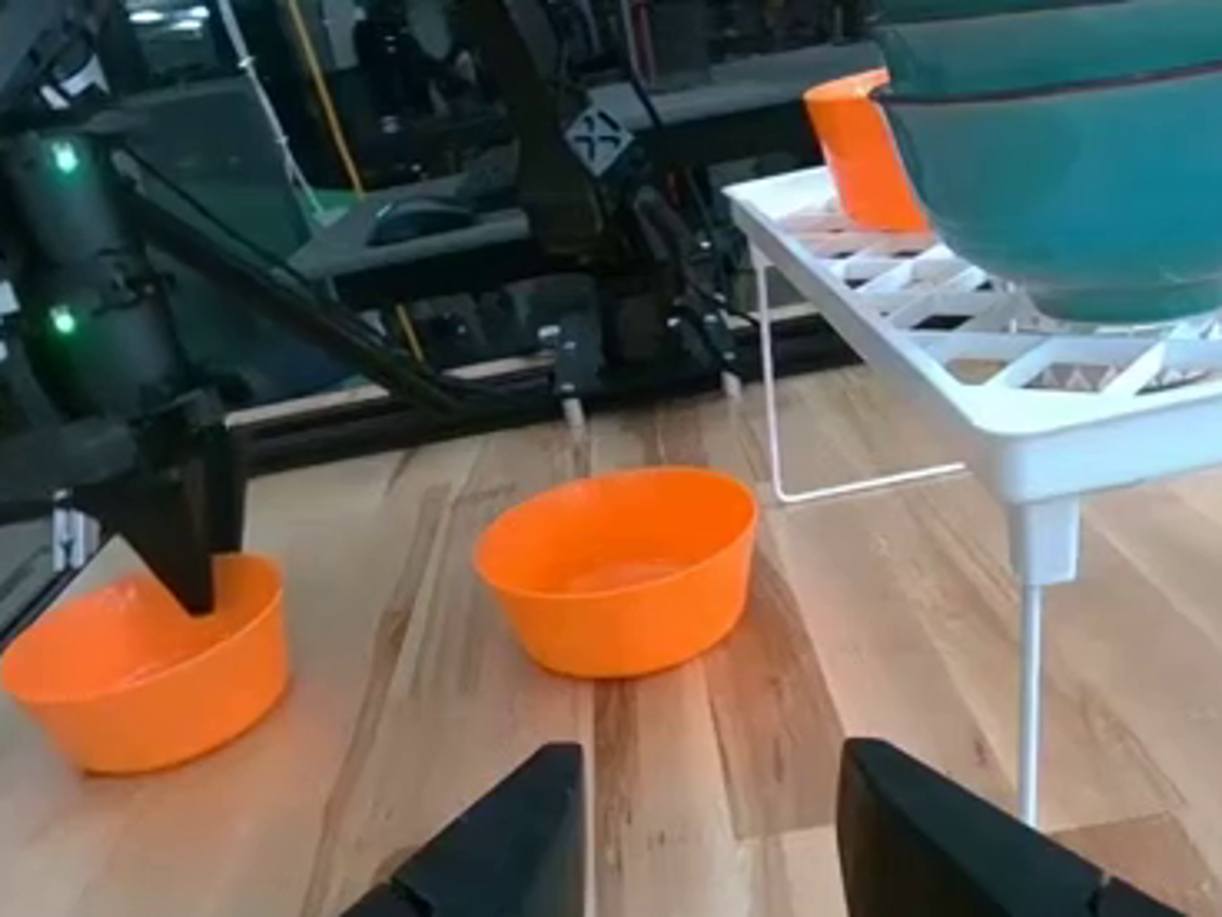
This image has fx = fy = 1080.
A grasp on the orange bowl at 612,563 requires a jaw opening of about 11.3 centimeters.
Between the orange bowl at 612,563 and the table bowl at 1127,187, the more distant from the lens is the orange bowl.
